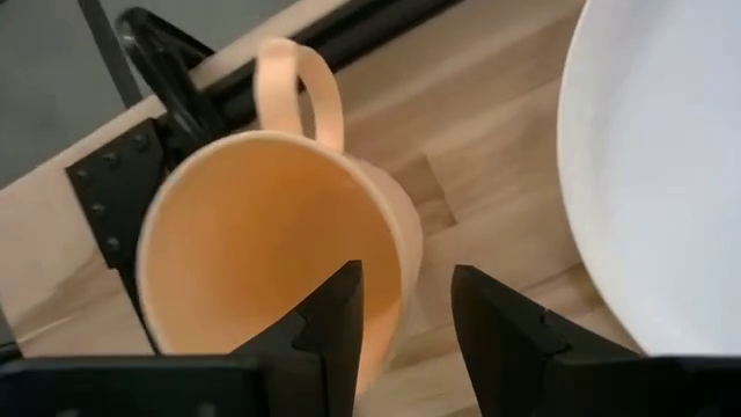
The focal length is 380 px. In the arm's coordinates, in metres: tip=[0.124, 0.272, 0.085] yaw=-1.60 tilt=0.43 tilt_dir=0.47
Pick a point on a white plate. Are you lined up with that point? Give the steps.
White plate: at (650, 109)
Where the gripper would land: (432, 249)
Error right in the image ≈ 0.111 m
Error up in the image ≈ 0.073 m
Image right, in the arm's axes = (cos(yaw), sin(yaw)) = (cos(-1.60), sin(-1.60)) = (-0.029, -1.000)
Image up, in the arm's axes = (-sin(yaw), cos(yaw)) = (1.000, -0.029)
Move = error right × image right + error up × image up = 0.111 × (-0.029, -1.000) + 0.073 × (1.000, -0.029) = (0.070, -0.113) m
Goal = tip + move = (0.124, 0.272) + (0.070, -0.113) = (0.194, 0.159) m
Length of the move = √(0.070² + (-0.113)²) = 0.133 m
Lined up (within 0.02 m)? 0.133 ≥ 0.02, so no
